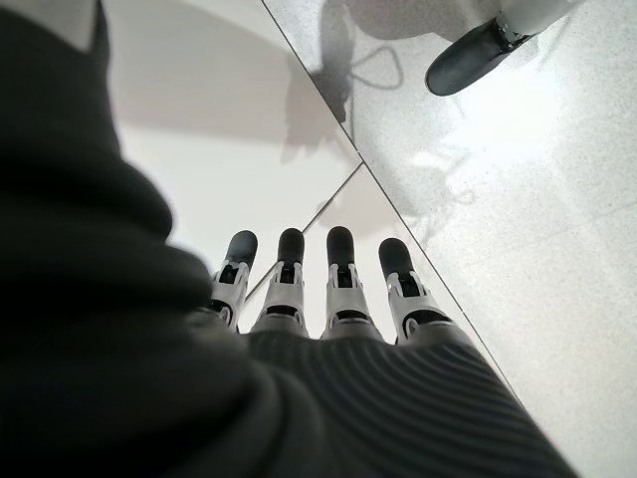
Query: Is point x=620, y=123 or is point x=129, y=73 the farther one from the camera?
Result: point x=620, y=123
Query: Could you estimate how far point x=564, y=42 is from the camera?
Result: 0.406 metres
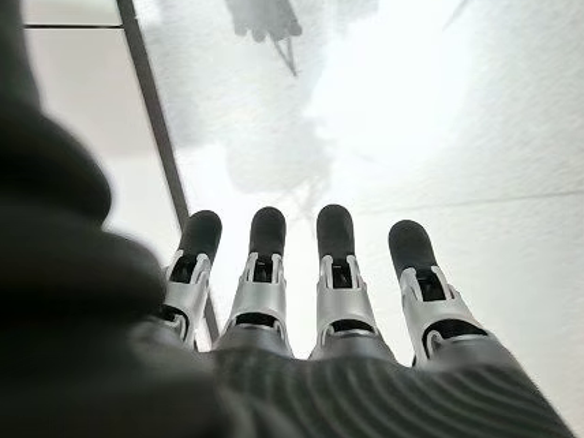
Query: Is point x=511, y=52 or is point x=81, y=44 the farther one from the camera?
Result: point x=511, y=52
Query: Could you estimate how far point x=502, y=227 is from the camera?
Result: 0.603 metres
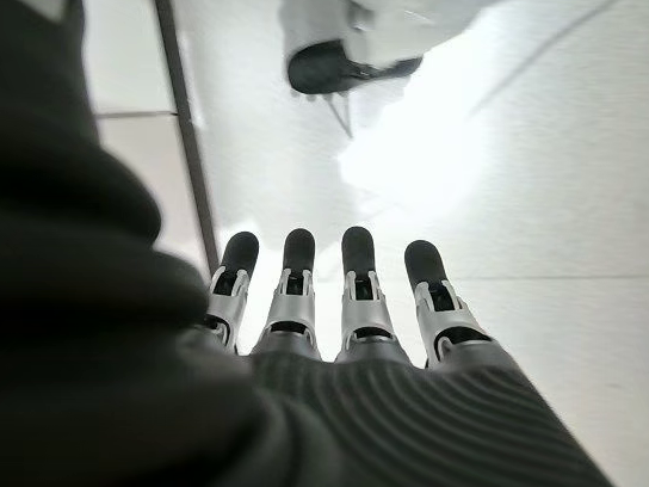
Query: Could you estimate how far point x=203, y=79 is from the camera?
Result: 0.504 metres
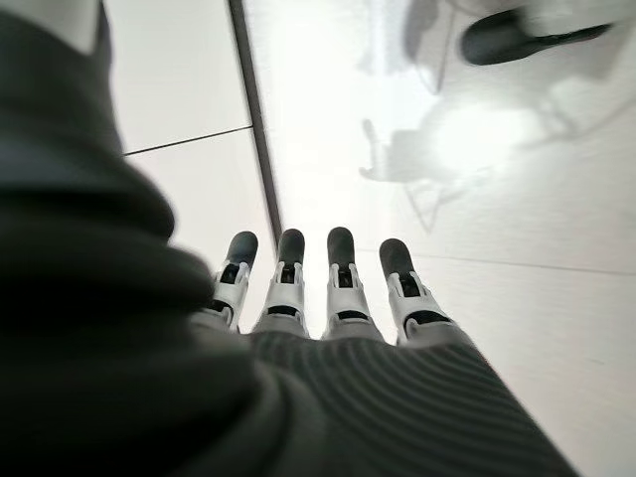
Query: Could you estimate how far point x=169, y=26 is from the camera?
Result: 0.374 metres
